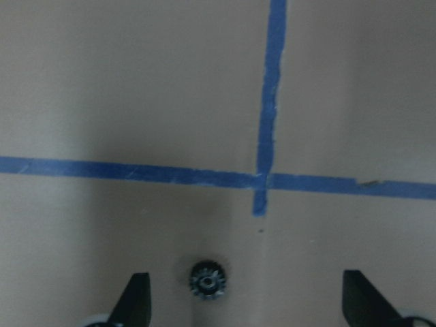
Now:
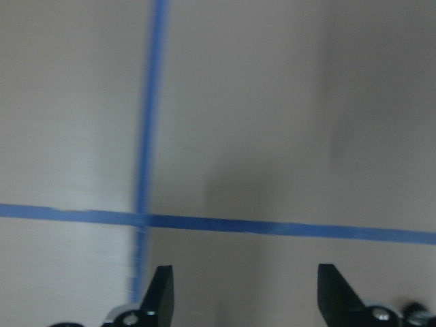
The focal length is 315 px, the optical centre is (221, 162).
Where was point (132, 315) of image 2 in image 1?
on the gripper
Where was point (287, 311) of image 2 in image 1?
[305, 303]
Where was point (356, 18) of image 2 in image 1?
out of view
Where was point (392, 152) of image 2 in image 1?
out of view
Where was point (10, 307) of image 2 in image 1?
out of view
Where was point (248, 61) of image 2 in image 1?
out of view
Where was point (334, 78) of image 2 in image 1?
out of view
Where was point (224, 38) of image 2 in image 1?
out of view
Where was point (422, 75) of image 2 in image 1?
out of view
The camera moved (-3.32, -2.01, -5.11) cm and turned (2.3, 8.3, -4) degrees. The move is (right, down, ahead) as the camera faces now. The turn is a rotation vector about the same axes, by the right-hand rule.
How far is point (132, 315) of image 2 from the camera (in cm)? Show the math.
Same point in image 1: it moves with the camera, so can't triangulate
Depth ≈ 10.7 cm
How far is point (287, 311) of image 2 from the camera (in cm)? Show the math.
Same point in image 1: (305, 303)
Lens distortion: small
With the camera's turn undone = (305, 303) rotated by (-2.3, -8.3, 4) degrees = (248, 319)
Parallax in x = 248 - 287 = -39 px
Pixels from centre = 248 - 221 = 27 px
Depth = (focal length × move right - pixels from centre × move ahead) / parallax = (315 × (-3.32) - 27 × (-5.11)) / (-39) = (-1045.8 - (-137.97)) / (-39) = -907.83 / (-39) = 23.3 cm
